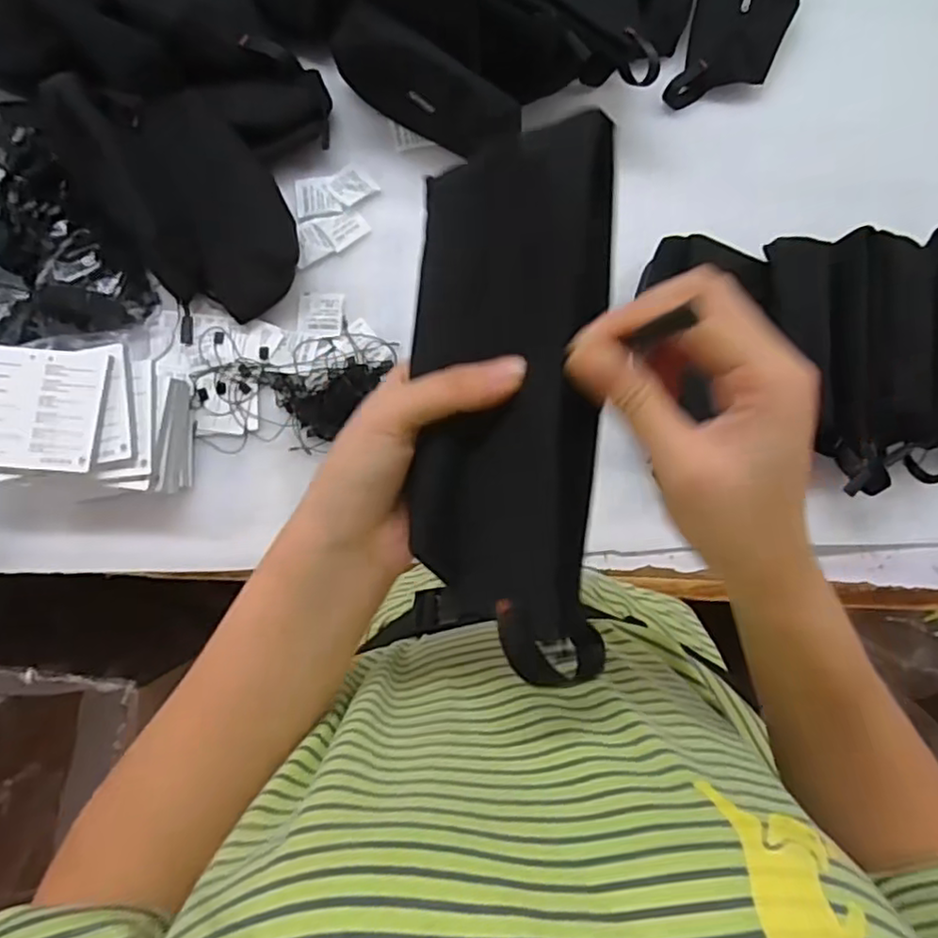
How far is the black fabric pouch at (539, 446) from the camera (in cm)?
24.7
